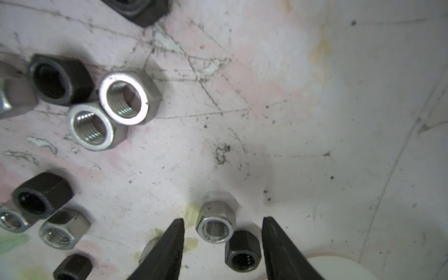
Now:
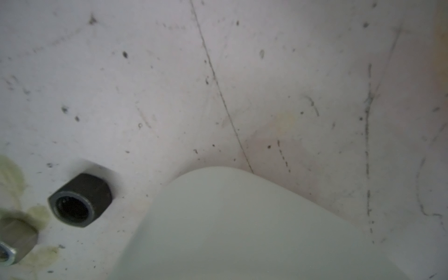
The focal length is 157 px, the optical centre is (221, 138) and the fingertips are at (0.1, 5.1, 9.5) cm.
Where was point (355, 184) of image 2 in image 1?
out of view
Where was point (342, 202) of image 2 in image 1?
out of view
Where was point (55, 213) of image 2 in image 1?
[228, 263]
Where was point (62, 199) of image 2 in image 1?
[239, 255]
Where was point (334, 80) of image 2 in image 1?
out of view
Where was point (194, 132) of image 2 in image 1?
[340, 230]
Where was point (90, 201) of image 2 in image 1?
[257, 255]
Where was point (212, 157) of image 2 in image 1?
[340, 247]
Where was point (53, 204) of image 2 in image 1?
[231, 258]
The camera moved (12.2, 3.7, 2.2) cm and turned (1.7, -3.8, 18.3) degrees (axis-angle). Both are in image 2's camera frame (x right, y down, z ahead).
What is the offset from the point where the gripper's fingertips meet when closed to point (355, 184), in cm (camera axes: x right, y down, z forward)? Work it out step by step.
Match in image 1: out of view, so can't triangulate
Estimated depth: about 9.7 cm
Right of the camera = (x - centre x) * depth / focal length = (355 - 221) * 9.7 / 157 = 8.3 cm
Down from the camera = (y - centre y) * depth / focal length = (184 - 138) * 9.7 / 157 = 2.8 cm
Offset = (right, down, depth) - fingertips = (8.3, 2.8, 9.7) - (0.1, 5.1, 9.5) = (8.2, -2.3, 0.2) cm
Between the fingers? no
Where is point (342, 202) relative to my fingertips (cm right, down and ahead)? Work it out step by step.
Match in image 1: out of view, so can't triangulate
Estimated depth: about 10.0 cm
Right of the camera: about 7.7 cm
Down from the camera: about 3.8 cm
Offset = (right, down, depth) - fingertips = (7.7, 3.8, 10.0) - (0.1, 5.1, 9.5) = (7.6, -1.3, 0.5) cm
Between the fingers? no
